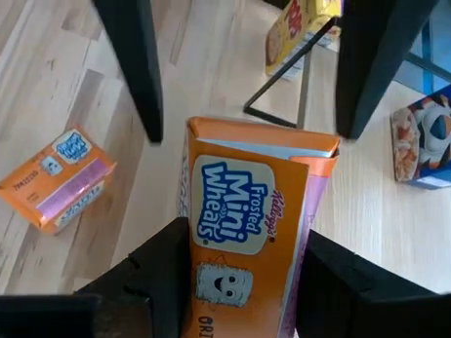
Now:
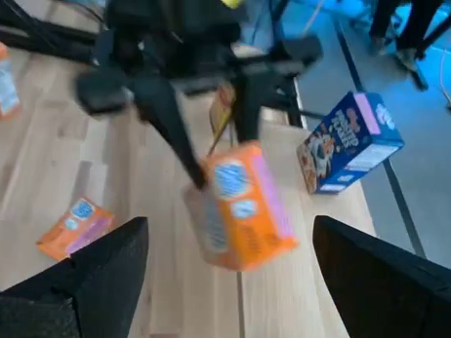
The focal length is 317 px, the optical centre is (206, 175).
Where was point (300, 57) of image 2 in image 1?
moved
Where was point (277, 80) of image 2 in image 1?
moved
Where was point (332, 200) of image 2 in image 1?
[422, 196]
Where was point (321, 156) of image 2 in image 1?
[439, 134]
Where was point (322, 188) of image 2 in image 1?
[421, 179]
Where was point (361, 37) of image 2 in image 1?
out of view
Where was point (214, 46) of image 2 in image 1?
out of view
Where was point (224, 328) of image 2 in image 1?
hidden
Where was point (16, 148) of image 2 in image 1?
[2, 33]
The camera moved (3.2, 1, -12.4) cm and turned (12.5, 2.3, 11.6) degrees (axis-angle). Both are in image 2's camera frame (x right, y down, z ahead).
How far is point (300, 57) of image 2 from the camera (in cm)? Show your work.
In image 1: it moved, so can't triangulate
Estimated depth ~ 23.2 cm
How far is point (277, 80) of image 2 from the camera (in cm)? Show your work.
In image 1: it moved, so can't triangulate
Estimated depth ~ 23.4 cm
